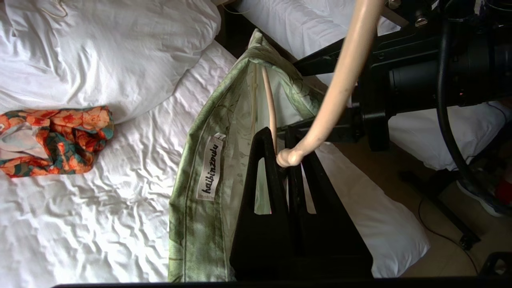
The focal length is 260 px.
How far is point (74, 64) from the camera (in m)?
0.86
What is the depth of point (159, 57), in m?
0.99
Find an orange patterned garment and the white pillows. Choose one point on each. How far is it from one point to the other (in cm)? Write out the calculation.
Orange patterned garment: pixel (56, 138), depth ≈ 85.2 cm
White pillows: pixel (100, 48), depth ≈ 87.6 cm
Gap across the image ≈ 33.5 cm
Depth gap = 87.6 - 85.2 = 2.4 cm
Distance = √(gap across the image² + depth gap²) = √(33.5² + 2.4²) = 33.6 cm
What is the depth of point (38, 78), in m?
0.84
